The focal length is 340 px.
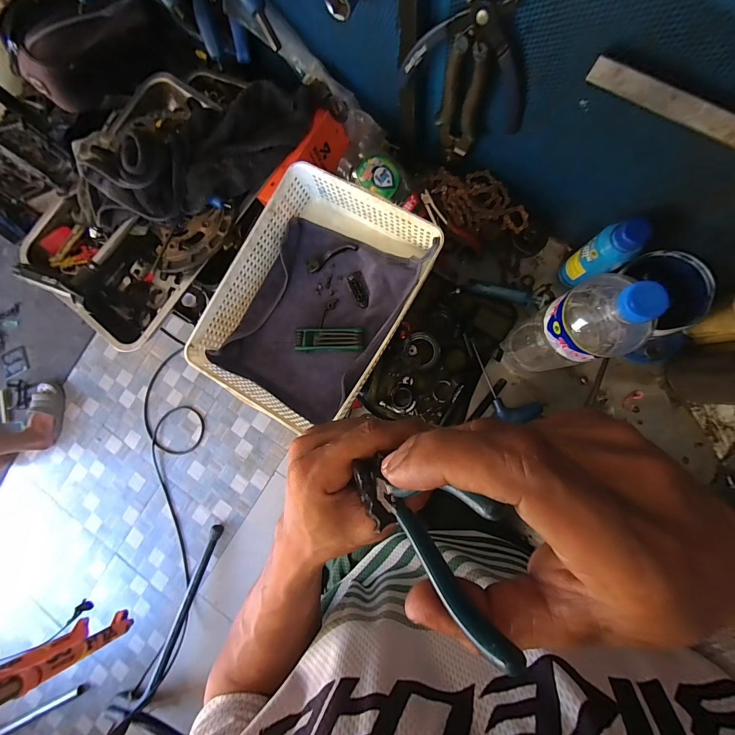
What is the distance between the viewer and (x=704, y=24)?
0.240m

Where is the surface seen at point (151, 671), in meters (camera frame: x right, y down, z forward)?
(-0.854, 1.203, 1.342)

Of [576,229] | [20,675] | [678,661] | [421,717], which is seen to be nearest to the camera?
[421,717]

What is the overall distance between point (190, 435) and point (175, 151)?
1.291 meters

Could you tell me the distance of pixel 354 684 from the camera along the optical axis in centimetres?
22.1

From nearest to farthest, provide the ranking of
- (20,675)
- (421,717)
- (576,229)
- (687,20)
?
(421,717) → (687,20) → (576,229) → (20,675)

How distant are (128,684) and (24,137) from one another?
1913 mm

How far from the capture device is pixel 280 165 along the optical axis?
50.1 cm

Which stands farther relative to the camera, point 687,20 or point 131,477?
point 131,477

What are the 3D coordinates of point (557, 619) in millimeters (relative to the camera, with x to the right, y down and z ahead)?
(70, 92, 124)

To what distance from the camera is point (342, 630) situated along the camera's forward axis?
0.273m

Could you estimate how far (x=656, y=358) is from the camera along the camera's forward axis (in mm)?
490

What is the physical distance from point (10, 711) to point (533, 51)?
256.7 cm

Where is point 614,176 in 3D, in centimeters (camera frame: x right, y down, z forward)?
(28.6, -22.1, 39.3)

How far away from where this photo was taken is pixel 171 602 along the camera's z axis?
4.618 ft

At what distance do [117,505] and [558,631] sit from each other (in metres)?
1.856

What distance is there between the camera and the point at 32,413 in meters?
1.486

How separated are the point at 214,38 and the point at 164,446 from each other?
1.463 metres

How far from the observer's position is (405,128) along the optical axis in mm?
480

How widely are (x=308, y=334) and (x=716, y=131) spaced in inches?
18.39

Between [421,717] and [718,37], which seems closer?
[421,717]

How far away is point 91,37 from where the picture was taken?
0.529 meters

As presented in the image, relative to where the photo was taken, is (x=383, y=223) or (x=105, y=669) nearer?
(x=383, y=223)
